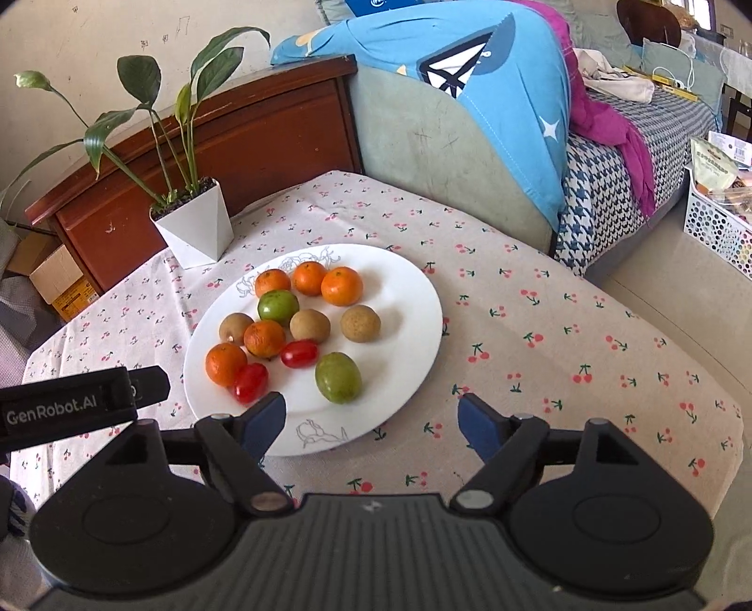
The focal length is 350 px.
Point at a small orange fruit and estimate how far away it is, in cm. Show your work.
Pixel: (340, 285)
Edge pixels: (321, 286), (363, 286)
Span in pixels = 363 − 321 = 42 px
Actual span ≈ 3.2 cm
Distance = focal length × actual span / span in pixels = 350 × 3.2 / 42 = 26.7 cm
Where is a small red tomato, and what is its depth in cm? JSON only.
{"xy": [301, 353], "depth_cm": 23.1}
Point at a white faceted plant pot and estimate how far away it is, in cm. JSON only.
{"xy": [197, 232], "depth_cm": 35.0}
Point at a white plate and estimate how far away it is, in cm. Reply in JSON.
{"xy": [395, 364], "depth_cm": 22.2}
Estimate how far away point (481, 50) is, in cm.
24.2
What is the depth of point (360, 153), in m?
0.522
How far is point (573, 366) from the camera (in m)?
0.204
